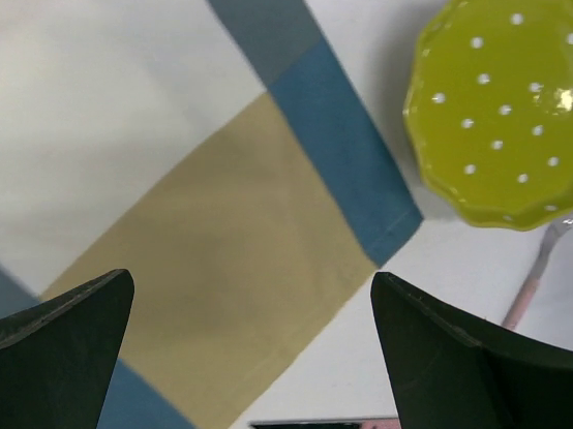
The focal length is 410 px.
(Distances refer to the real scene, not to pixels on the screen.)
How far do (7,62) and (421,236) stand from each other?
0.338m

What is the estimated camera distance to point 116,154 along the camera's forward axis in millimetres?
243

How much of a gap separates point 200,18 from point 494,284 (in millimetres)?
392

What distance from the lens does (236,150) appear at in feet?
0.920

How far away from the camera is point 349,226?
0.336 metres

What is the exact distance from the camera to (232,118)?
27.6cm

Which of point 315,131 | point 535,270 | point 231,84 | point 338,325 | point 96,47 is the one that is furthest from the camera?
point 535,270

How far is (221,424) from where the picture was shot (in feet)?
0.996

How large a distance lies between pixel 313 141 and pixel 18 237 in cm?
20.6

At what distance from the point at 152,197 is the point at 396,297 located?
0.603ft

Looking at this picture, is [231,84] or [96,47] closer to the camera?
[96,47]

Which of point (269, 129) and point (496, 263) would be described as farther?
point (496, 263)

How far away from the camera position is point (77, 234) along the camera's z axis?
238mm

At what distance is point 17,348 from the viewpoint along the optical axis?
0.252 ft

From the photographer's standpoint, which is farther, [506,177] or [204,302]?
[506,177]

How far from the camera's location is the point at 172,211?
10.40 inches

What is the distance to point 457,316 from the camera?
98mm

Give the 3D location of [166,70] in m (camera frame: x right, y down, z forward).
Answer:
(-0.075, -0.089, 0.251)

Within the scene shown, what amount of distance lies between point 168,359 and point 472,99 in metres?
0.288

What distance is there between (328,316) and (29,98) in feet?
0.858

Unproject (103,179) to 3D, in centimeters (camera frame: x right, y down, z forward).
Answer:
(-11.1, -2.1, 24.1)

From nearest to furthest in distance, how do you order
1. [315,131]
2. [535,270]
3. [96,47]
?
1. [96,47]
2. [315,131]
3. [535,270]

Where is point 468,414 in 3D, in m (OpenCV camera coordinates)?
(0.036, 0.039, 0.078)
